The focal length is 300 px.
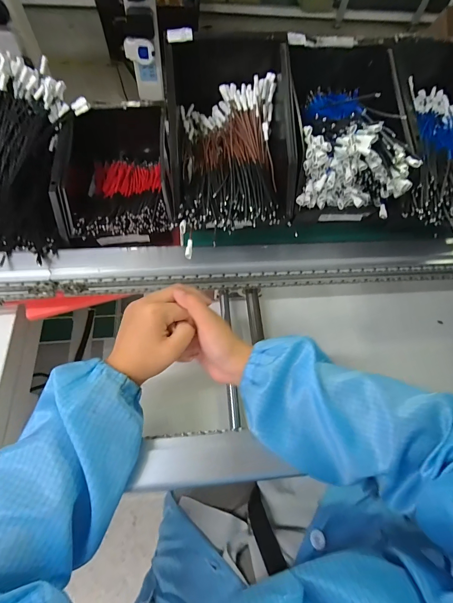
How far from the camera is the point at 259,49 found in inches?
16.59

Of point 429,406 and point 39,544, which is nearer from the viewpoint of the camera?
point 39,544

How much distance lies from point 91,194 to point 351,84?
457 millimetres

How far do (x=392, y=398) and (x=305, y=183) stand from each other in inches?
10.66

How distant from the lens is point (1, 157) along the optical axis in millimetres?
490

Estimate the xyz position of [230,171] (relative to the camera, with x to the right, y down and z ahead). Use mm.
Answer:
(5, -174, 400)

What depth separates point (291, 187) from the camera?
0.375 meters

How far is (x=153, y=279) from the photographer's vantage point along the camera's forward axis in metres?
0.428

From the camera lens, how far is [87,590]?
0.778m

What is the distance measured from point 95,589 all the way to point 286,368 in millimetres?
932

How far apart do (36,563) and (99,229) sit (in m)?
0.384

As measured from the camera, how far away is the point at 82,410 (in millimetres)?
273

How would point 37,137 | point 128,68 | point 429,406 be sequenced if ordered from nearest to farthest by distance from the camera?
point 429,406
point 37,137
point 128,68

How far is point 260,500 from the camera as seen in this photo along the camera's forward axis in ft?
1.353

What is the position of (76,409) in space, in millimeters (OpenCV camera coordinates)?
(-136, 98, 271)

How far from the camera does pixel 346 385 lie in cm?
30.4

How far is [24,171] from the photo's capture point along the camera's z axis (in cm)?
48.6

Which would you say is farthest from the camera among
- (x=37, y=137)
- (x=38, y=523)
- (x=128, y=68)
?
(x=128, y=68)

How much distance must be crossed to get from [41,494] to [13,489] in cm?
2.3

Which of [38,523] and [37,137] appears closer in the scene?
[38,523]

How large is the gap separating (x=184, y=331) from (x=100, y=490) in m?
0.161

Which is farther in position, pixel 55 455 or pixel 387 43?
pixel 387 43

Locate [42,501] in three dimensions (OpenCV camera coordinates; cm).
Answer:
(-15.0, 16.4, 24.4)
